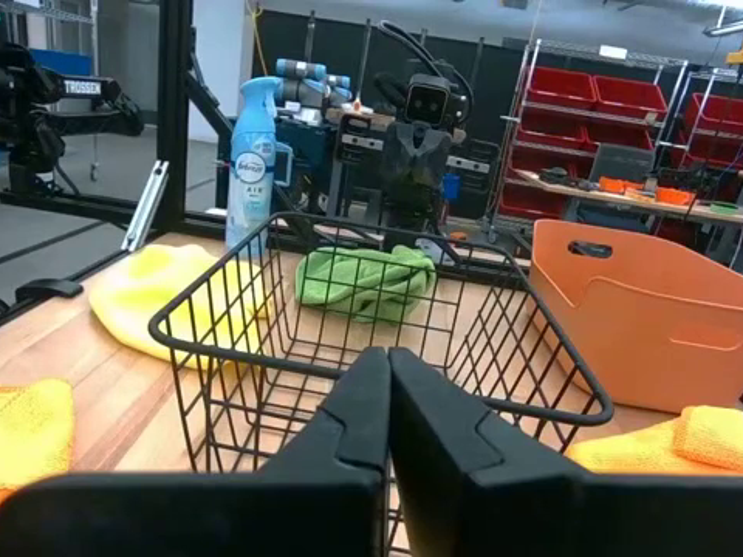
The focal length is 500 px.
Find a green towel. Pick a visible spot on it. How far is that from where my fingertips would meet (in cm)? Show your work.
Where the fingertips would meet: pixel (390, 366), depth ≈ 10.9 cm
Green towel: pixel (333, 268), depth ≈ 56.8 cm
Ahead = object depth - fingertip depth = 56.8 - 10.9 = 45.9 cm
Right of the fingertips ≈ -2.0 cm
Down from the fingertips ≈ -3.3 cm
Straight-line distance = √(ahead² + right² + down²) = √(45.9² + (-2.0)² + (-3.3)²) = 46.1 cm
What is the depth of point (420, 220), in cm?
70.4
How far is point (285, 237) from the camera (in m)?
0.76
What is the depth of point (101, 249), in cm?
284.5
